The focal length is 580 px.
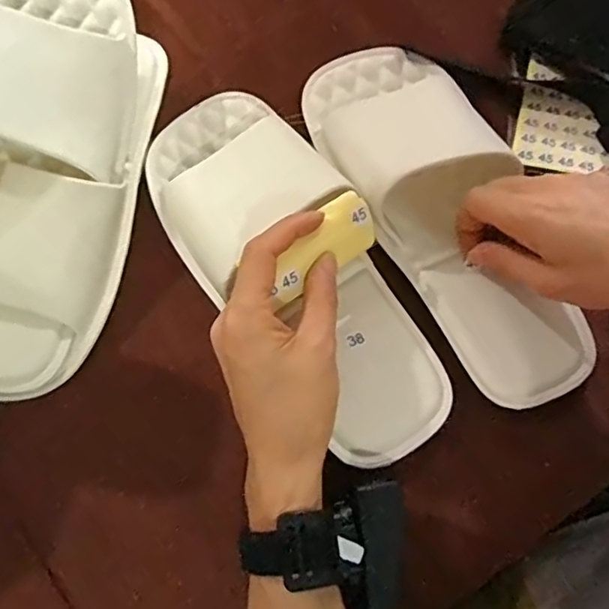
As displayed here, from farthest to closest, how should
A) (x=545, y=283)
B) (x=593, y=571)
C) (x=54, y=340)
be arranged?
(x=593, y=571), (x=54, y=340), (x=545, y=283)

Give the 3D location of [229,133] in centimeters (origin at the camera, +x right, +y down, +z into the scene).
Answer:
(-5.3, -12.1, 41.1)

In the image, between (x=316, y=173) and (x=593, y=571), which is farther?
(x=593, y=571)

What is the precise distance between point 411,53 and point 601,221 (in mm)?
202

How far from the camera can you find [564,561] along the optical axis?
1.517 ft

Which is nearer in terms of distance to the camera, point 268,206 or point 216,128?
point 268,206

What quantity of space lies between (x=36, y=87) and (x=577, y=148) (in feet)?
1.175

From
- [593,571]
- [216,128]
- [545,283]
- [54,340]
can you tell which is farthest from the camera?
[593,571]

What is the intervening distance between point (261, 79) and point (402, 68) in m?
0.104

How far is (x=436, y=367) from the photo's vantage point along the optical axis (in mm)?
360

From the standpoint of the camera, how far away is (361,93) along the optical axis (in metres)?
0.422

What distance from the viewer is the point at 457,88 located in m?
0.415

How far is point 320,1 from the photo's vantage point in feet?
1.499

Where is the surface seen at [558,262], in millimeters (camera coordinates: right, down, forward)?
(138, -23, 316)

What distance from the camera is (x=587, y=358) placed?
36.6cm

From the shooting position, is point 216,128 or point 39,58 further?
point 216,128

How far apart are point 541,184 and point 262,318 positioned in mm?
174

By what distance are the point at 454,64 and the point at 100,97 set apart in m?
0.250

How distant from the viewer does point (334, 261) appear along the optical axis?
0.328m

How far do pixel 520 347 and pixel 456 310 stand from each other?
0.046m

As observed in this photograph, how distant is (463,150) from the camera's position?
1.235 ft

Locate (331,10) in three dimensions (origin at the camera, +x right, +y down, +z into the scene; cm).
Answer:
(2.1, -23.0, 45.5)

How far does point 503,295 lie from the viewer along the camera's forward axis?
37.7 cm
